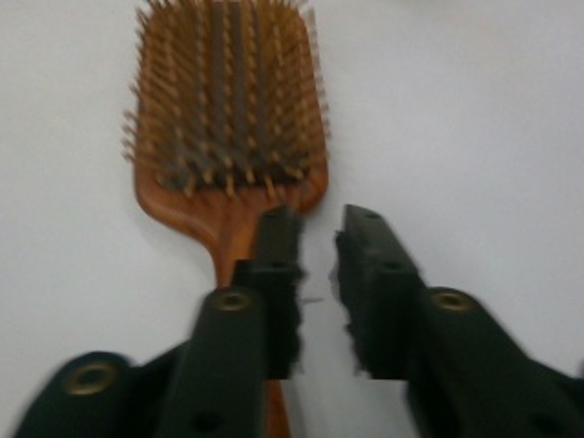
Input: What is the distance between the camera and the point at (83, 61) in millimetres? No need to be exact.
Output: Depth: 201 mm.
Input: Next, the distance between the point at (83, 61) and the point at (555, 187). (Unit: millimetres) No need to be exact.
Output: I get 248 mm.
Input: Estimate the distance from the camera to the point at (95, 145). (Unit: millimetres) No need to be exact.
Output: Maybe 183 mm.
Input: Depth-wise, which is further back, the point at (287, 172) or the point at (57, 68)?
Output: That would be the point at (57, 68).
